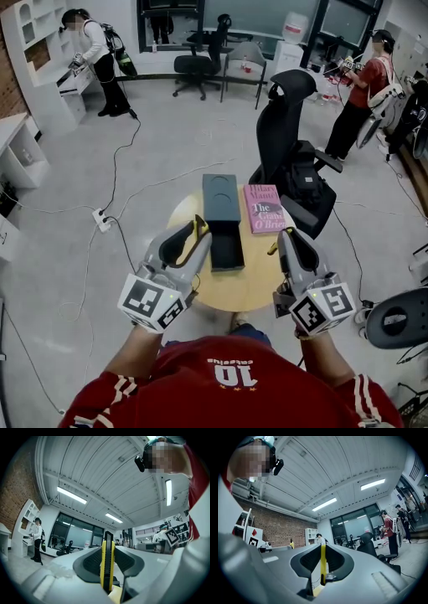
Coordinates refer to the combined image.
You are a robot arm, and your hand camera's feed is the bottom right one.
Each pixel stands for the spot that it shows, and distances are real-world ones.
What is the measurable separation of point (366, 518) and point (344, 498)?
197.1cm

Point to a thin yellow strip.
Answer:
(323, 562)

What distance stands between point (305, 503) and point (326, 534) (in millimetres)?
2483

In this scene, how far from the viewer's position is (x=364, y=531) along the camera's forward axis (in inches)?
97.05

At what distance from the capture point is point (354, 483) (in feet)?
4.804

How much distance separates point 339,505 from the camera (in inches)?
110.99

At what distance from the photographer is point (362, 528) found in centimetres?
255.7

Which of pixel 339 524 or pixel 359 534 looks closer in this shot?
pixel 359 534

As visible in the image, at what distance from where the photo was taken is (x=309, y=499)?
207.8 centimetres

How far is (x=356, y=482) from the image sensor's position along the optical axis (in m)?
1.440

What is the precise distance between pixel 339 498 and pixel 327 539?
8.808ft

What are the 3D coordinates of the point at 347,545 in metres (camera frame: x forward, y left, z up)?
(2.766, -1.499, -1.675)

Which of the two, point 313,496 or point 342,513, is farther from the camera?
point 342,513

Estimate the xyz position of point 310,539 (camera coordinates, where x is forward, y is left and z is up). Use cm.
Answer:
(291.9, 83.0, -130.0)

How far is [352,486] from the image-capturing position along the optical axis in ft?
5.341

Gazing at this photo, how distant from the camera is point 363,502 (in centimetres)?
245.2

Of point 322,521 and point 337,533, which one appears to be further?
point 322,521

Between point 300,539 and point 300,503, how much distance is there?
1.892m
